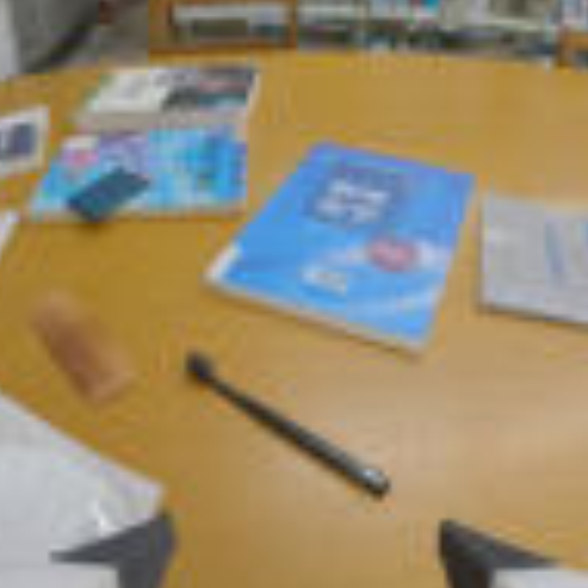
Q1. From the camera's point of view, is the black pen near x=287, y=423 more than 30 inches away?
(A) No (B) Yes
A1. (A) No

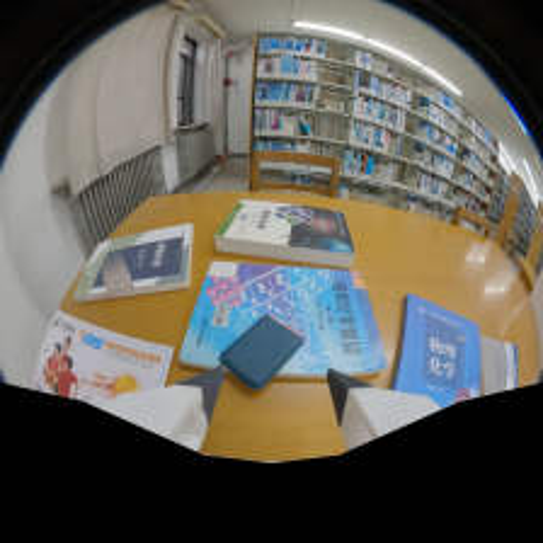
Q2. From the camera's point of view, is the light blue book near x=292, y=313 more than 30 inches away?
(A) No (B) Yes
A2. (A) No

